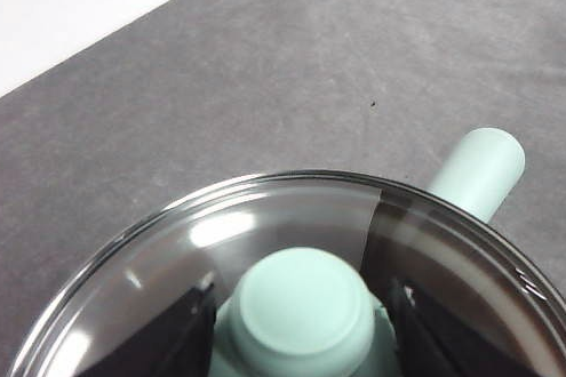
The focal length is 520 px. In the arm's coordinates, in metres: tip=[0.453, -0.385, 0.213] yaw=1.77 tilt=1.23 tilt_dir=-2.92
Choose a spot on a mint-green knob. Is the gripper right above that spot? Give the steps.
Mint-green knob: pixel (302, 334)
Spot straight below the gripper: (309, 294)
Error right in the image ≈ 0.000 m
Error up in the image ≈ -0.017 m
Image right, in the arm's axes = (cos(yaw), sin(yaw)) = (cos(1.77), sin(1.77)) = (-0.198, 0.980)
Image up, in the arm's axes = (-sin(yaw), cos(yaw)) = (-0.980, -0.198)
Move = error right × image right + error up × image up = 0.000 × (-0.198, 0.980) + (-0.017) × (-0.980, -0.198) = (0.017, 0.003) m
New position = tip + move = (0.453, -0.385) + (0.017, 0.003) = (0.470, -0.382) m
Distance to move = √(0.017² + 0.003²) = 0.017 m
Lined up (within 0.02 m)? 0.017 < 0.02, so yes
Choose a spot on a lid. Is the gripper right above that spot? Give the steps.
Lid: pixel (308, 239)
Spot straight below the gripper: (309, 294)
Error right in the image ≈ -0.003 m
Error up in the image ≈ 0.057 m
Image right, in the arm's axes = (cos(yaw), sin(yaw)) = (cos(1.77), sin(1.77)) = (-0.198, 0.980)
Image up, in the arm's axes = (-sin(yaw), cos(yaw)) = (-0.980, -0.198)
Move = error right × image right + error up × image up = -0.003 × (-0.198, 0.980) + 0.057 × (-0.980, -0.198) = (-0.055, -0.014) m
New position = tip + move = (0.453, -0.385) + (-0.055, -0.014) = (0.398, -0.399) m
Distance to move = √((-0.055)² + (-0.014)²) = 0.057 m
Lined up (within 0.02 m)? 0.057 ≥ 0.02, so no
